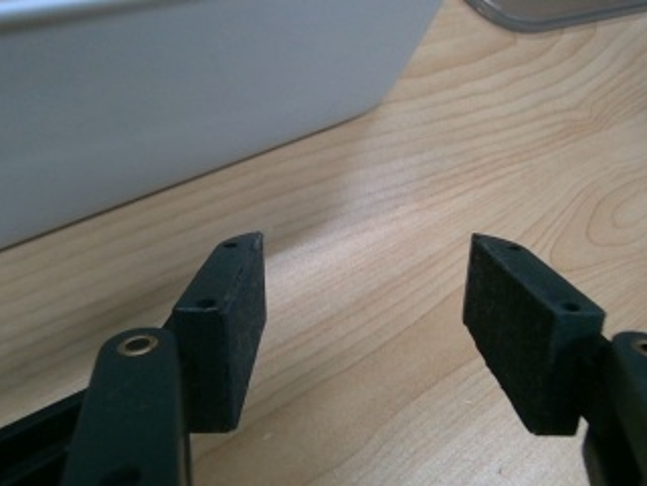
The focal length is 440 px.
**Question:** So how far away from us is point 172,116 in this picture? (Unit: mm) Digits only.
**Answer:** 118

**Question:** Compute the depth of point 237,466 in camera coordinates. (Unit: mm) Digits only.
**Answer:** 119

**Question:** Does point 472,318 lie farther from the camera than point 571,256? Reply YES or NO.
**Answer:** NO

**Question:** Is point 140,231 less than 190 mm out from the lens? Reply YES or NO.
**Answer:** YES

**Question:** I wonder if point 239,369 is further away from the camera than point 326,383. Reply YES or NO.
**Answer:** NO

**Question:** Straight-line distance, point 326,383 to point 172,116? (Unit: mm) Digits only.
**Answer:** 90

